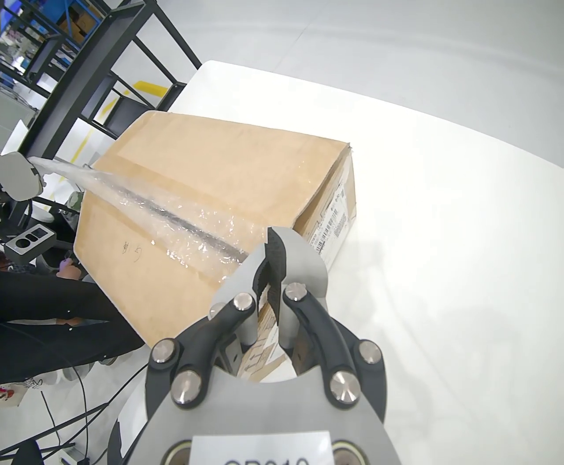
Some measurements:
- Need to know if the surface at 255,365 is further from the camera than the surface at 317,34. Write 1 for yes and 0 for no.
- 0
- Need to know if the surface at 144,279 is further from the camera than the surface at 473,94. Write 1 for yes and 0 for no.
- 0
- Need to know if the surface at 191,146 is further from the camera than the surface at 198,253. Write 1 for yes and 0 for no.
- 1
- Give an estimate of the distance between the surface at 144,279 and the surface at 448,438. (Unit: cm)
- 36.6 centimeters.
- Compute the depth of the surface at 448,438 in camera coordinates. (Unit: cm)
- 21.1 centimeters.
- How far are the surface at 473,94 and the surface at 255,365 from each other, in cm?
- 127.1 centimeters.
